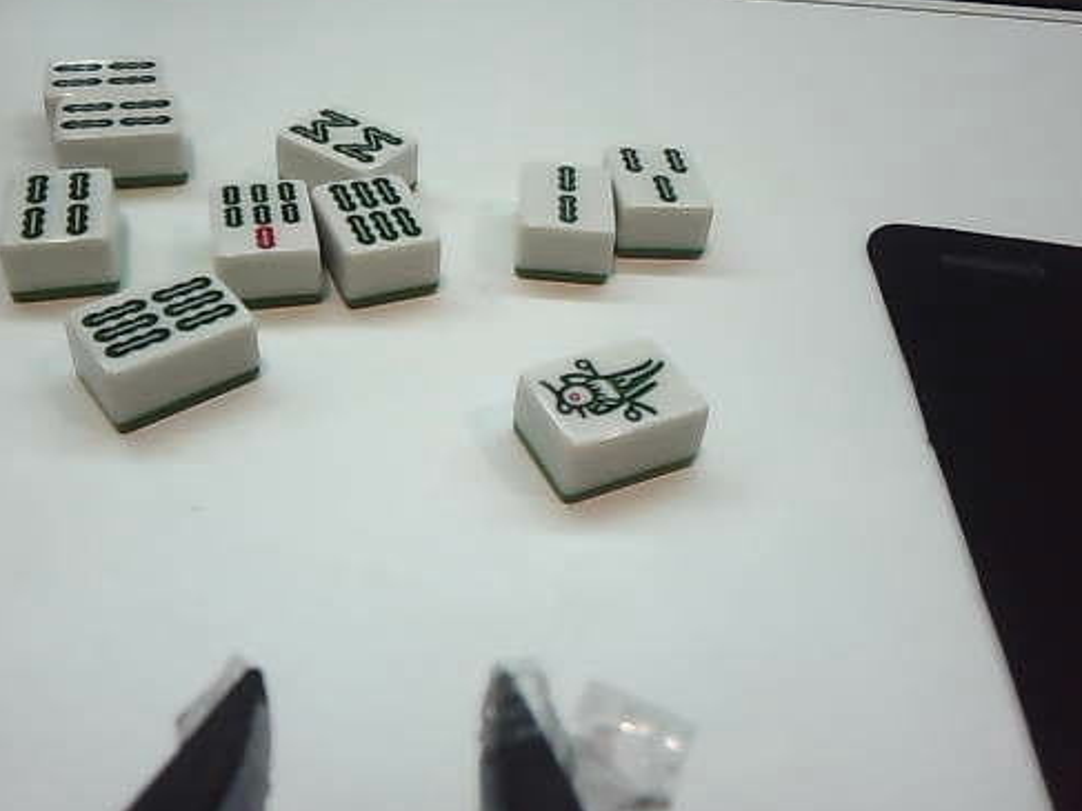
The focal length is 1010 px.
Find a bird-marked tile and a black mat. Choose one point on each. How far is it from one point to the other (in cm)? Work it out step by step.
Bird-marked tile: pixel (614, 414), depth ≈ 26.4 cm
Black mat: pixel (1056, 507), depth ≈ 27.3 cm
Gap across the image ≈ 12.3 cm
Depth gap = 27.3 - 26.4 = 0.9 cm
Total distance = √(gap across the image² + depth gap²) = √(12.3² + 0.9²) = 12.3 cm
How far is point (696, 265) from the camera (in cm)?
35.7
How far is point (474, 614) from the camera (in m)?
0.24
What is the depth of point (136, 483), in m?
0.26
